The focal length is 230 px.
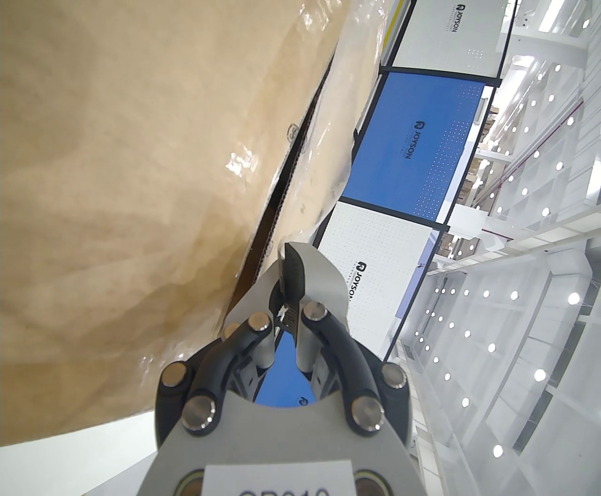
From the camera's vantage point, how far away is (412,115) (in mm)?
2229

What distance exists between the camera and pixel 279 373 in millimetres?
2458

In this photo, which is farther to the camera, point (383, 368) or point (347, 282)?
point (347, 282)

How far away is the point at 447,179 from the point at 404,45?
1655mm

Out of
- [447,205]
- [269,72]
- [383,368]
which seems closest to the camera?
[383,368]

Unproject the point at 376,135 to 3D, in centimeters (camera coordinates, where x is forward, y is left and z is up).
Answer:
(236.8, -90.5, 121.3)

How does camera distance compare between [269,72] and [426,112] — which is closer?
[269,72]

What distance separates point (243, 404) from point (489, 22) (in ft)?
12.138

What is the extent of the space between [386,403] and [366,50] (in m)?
0.219

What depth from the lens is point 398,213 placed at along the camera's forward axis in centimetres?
218.9

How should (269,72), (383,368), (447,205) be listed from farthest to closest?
(447,205) > (269,72) > (383,368)

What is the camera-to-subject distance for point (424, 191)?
2.107 m

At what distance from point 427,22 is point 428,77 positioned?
0.723 m

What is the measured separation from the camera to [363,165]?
2391 millimetres

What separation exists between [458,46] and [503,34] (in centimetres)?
44.8

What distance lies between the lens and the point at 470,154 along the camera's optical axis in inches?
78.87

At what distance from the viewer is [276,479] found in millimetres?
44

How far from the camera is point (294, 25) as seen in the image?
91 mm

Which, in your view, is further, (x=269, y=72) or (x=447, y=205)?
(x=447, y=205)

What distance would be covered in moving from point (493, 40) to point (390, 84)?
1088mm

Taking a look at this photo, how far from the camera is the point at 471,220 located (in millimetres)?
3617

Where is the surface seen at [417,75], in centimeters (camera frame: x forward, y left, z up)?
(223.5, -132.7, 182.6)

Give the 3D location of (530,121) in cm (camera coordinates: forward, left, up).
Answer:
(358.0, -426.4, 228.7)
